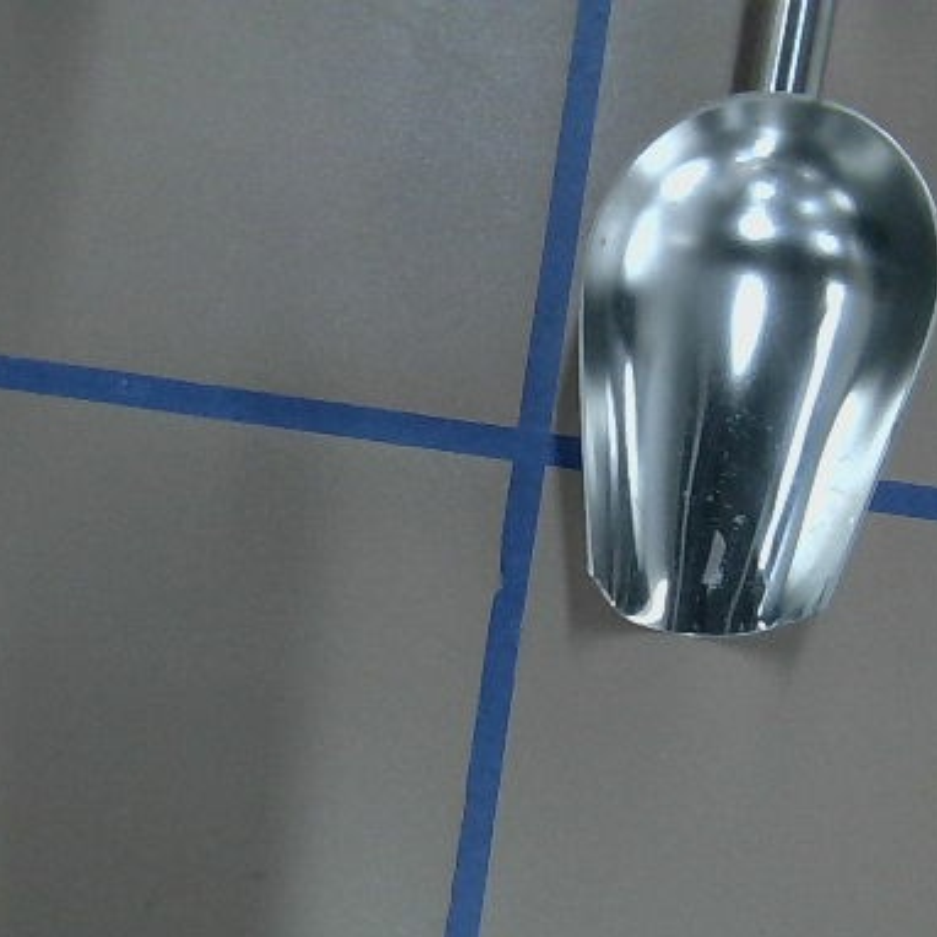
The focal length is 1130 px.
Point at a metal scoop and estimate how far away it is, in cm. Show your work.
Location: (766, 258)
Edges: (582, 317), (933, 317)
Span in the image = 933 - 582 = 351 px
True span ≈ 9.4 cm
Depth = focal length · true span / span in the image = 1130 · 9.4 / 351 = 30.3 cm
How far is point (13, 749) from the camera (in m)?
0.336
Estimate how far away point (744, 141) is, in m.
0.298
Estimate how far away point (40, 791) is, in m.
0.336
